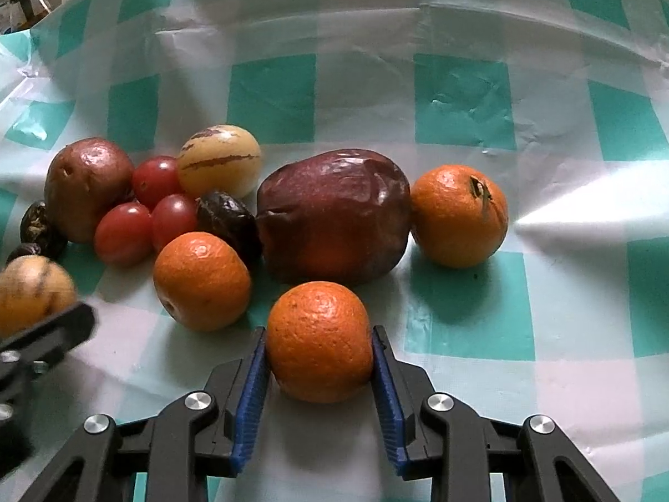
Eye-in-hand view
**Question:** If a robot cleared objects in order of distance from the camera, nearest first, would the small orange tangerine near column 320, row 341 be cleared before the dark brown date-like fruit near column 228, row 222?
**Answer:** yes

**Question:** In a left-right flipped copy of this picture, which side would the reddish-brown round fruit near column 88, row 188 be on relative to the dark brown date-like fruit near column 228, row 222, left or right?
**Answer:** right

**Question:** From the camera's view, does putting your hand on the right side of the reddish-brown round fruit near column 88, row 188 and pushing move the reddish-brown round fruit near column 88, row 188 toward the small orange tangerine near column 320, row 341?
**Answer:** no

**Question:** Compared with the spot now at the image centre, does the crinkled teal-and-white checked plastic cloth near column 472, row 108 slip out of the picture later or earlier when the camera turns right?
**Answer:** later

